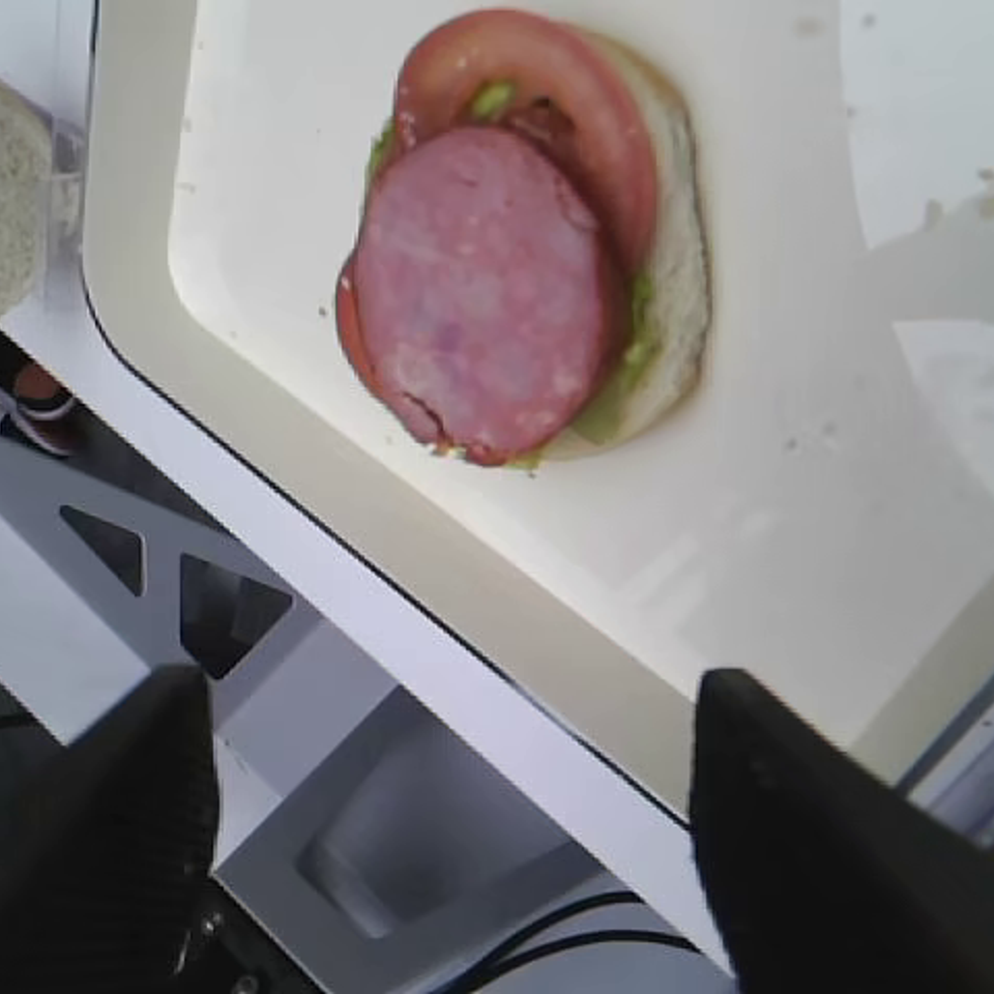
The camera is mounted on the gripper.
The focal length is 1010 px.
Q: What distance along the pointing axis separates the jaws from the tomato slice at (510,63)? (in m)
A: about 0.102 m
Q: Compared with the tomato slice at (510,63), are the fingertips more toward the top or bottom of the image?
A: bottom
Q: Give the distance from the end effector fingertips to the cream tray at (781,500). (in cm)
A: about 11.5 cm
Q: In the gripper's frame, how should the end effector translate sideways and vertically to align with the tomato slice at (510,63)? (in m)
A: right by 0.011 m, up by 0.075 m
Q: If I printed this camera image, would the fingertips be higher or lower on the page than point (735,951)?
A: higher
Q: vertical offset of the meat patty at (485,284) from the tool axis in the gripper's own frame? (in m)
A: up by 0.036 m
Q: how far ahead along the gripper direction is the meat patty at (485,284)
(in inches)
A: about 3.6 in
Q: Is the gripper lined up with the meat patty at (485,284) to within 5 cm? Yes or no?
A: yes
